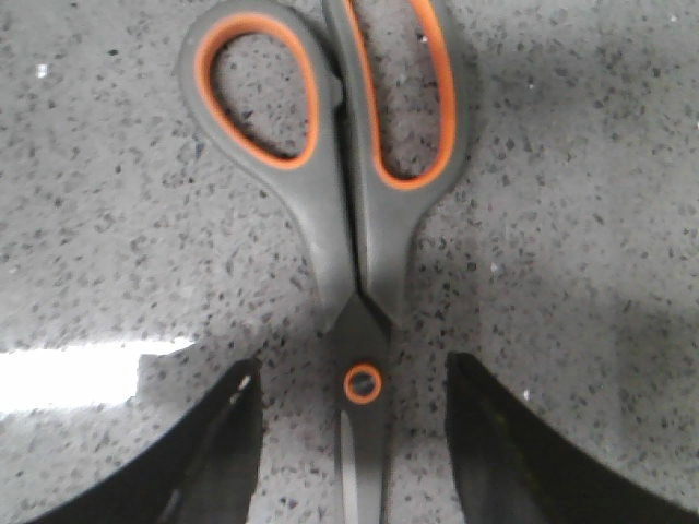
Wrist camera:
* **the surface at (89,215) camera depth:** 15.6 centimeters.
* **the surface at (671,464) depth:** 17.3 centimeters.
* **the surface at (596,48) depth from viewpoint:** 17.2 centimeters.
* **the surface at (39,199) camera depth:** 15.5 centimeters.
